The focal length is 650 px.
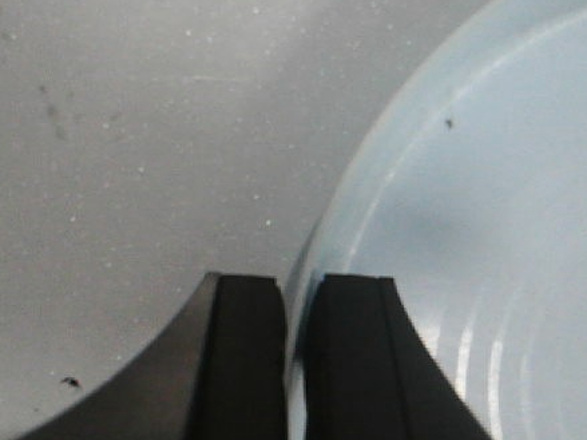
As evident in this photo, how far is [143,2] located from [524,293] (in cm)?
9.3

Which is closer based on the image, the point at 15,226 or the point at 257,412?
the point at 257,412

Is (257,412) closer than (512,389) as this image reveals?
Yes

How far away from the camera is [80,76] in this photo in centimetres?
11.8

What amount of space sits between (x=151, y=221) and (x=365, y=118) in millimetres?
45

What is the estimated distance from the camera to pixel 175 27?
118mm

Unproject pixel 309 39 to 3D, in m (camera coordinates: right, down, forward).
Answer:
(0.003, -0.034, 0.121)

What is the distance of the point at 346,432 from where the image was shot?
0.255 feet

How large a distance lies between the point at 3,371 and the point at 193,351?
0.053m

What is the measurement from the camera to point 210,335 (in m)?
0.096

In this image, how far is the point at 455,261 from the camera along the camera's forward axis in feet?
0.428

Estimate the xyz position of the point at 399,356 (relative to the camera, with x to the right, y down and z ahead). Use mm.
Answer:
(15, 19, 94)

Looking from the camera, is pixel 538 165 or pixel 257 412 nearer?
pixel 257 412

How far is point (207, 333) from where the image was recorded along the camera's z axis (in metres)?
0.096

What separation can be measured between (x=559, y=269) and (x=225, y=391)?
0.261 ft

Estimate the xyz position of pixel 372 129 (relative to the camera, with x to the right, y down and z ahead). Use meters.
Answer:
(0.015, -0.017, 0.125)

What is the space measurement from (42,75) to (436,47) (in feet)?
0.240

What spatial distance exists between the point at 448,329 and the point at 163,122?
0.069 metres

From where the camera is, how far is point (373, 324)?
10.1cm

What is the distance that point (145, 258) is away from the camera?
4.89 inches

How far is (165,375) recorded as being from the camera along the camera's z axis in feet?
0.279
